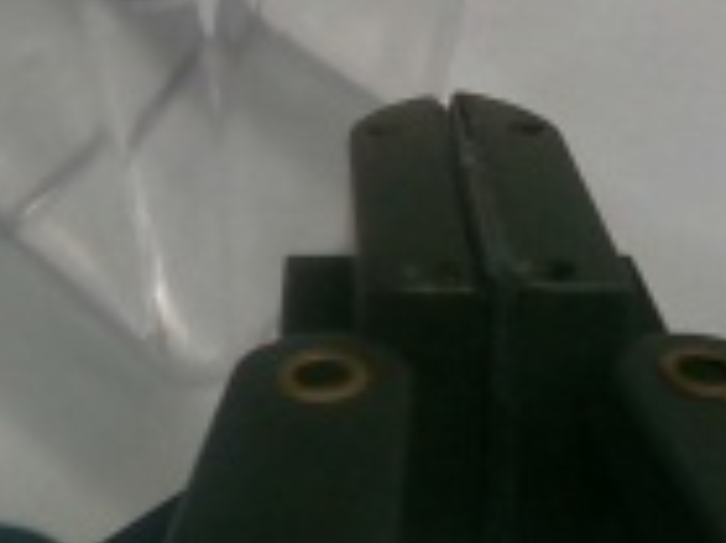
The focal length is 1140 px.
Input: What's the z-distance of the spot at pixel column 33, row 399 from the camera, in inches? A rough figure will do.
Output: I'd say 6 in.
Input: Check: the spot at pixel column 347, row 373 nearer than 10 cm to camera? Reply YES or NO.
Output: YES.
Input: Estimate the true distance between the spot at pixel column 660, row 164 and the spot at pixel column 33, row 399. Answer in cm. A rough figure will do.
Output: Looks like 11 cm.
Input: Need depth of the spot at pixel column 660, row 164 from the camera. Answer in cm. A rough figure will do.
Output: About 19 cm from the camera.
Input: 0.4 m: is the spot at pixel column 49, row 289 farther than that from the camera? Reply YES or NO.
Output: NO.
